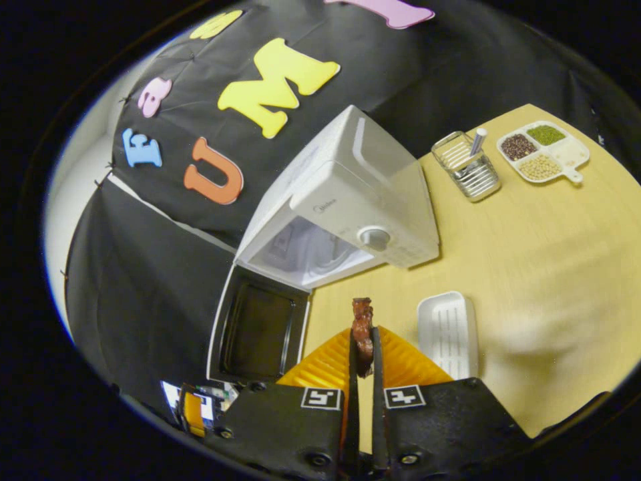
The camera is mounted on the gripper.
(1) please estimate depth for the spot at pixel (296, 302)
(Unit: centimetres)
Solution: 54.5
(2) Any idea how far the microwave @ (354, 207) is from the spot at pixel (244, 335)? (Unit: centimetres)
Solution: 42.4
(3) Depth to the meat @ (362, 331), please. (Unit: centimetres)
Solution: 12.4
